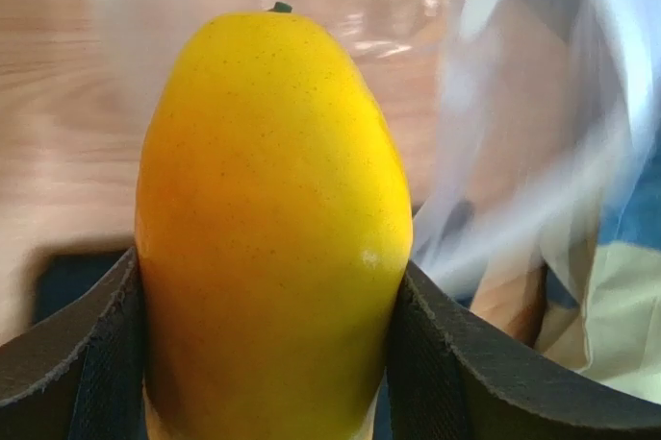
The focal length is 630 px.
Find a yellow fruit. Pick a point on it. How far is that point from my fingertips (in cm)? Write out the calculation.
Where the fingertips would meet: at (272, 263), depth ≈ 14.9 cm
Yellow fruit: at (272, 217), depth ≈ 10.7 cm
Ahead = object depth − fingertip depth = 10.7 − 14.9 = -4.2 cm
Right of the fingertips ≈ 0.0 cm
Down from the fingertips ≈ -1.3 cm
Straight-line distance = √(ahead² + right² + down²) = √((-4.2)² + 0.0² + (-1.3)²) = 4.4 cm
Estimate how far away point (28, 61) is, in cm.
19.9
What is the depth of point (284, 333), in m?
0.110
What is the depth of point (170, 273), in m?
0.115
